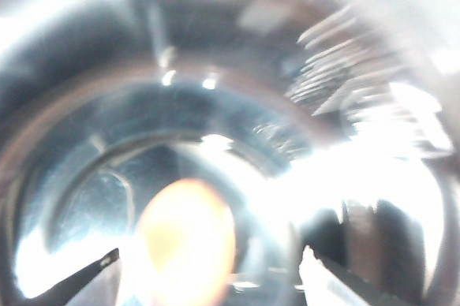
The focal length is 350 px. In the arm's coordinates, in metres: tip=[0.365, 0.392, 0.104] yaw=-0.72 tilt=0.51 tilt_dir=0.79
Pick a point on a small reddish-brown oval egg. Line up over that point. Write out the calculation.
Small reddish-brown oval egg: at (185, 248)
Spot straight below the gripper: (208, 249)
Offset right in the picture ~ -0.013 m
Offset up in the picture ~ 0.001 m
Picture right, in the arm's axes = (cos(yaw), sin(yaw)) = (cos(-0.72), sin(-0.72)) = (0.752, -0.659)
Picture up, in the arm's axes = (-sin(yaw), cos(yaw)) = (0.659, 0.752)
Move = offset right * picture right + offset up * picture up = -0.013 * (0.752, -0.659) + 0.001 * (0.659, 0.752) = (-0.009, 0.009) m
Target = tip + move = (0.365, 0.392) + (-0.009, 0.009) = (0.356, 0.401) m
Length of the move = sqrt((-0.009)**2 + 0.009**2) = 0.013 m
Lined up before the move (within 0.02 m)? 0.013 < 0.02, so yes
